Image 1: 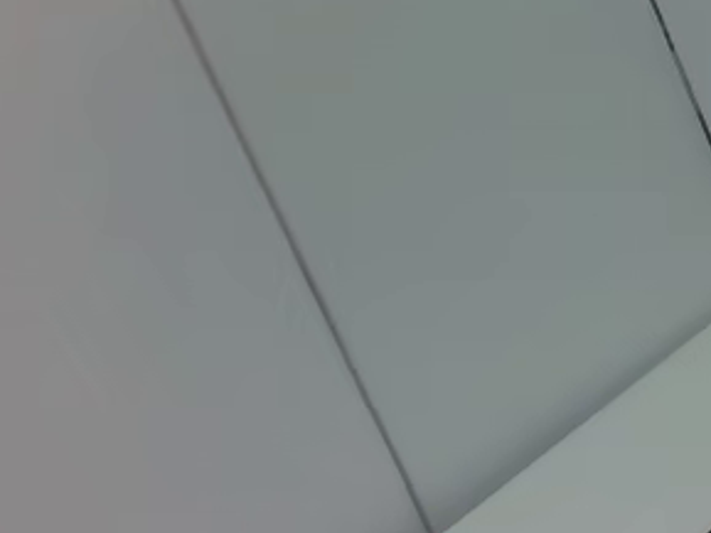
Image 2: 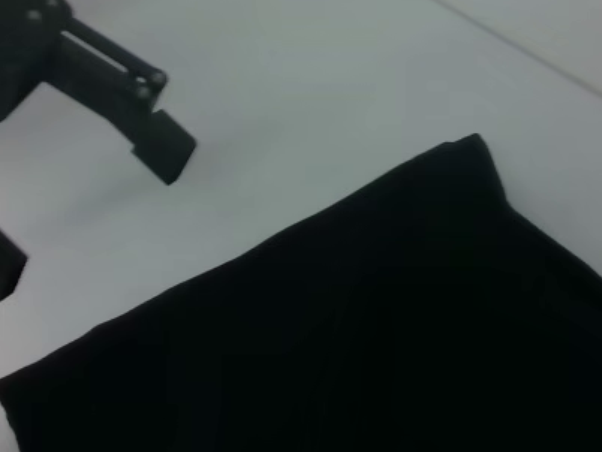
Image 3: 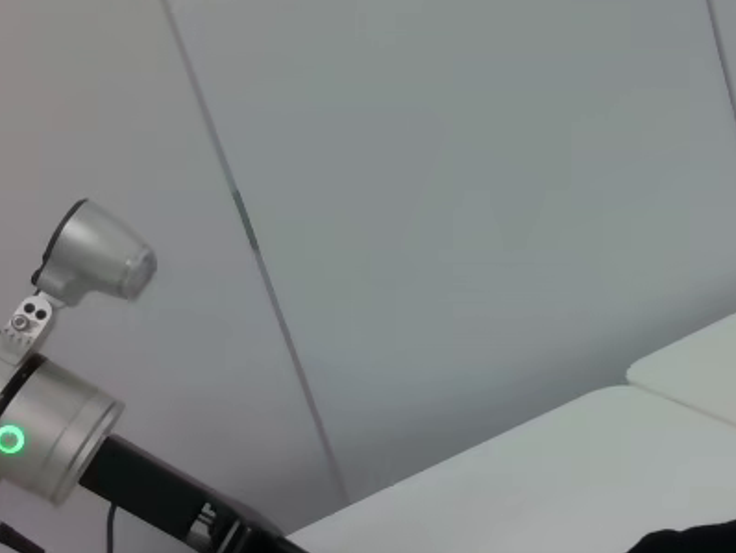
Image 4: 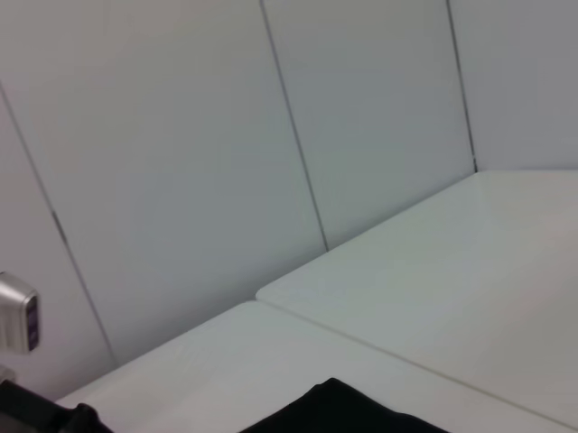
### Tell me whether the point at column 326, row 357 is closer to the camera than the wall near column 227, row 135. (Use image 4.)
yes

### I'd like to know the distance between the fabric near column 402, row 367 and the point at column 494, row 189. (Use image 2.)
Measured in 3D, the distance from the fabric near column 402, row 367 to the point at column 494, row 189 is 11.7 cm.

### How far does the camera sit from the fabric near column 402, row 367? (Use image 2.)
From the lens, the fabric near column 402, row 367 is about 38.2 cm away.

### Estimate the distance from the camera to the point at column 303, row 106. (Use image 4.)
The depth of the point at column 303, row 106 is 93.2 cm.

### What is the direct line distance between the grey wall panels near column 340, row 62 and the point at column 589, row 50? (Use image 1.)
Taking depth into account, the grey wall panels near column 340, row 62 and the point at column 589, row 50 are 22.5 cm apart.

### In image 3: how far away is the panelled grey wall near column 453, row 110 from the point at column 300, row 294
The straight-line distance between the point at column 300, row 294 and the panelled grey wall near column 453, row 110 is 17.7 cm.

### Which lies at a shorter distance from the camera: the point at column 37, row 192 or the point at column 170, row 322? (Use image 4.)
Depth-wise, of the point at column 37, row 192 and the point at column 170, row 322, the nearer is the point at column 37, row 192.

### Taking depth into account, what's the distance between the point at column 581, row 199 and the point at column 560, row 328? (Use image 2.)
The direct distance between the point at column 581, row 199 and the point at column 560, row 328 works out to 8.3 cm.

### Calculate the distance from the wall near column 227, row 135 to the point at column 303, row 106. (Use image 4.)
The vector from the wall near column 227, row 135 to the point at column 303, row 106 has a length of 14.9 cm.

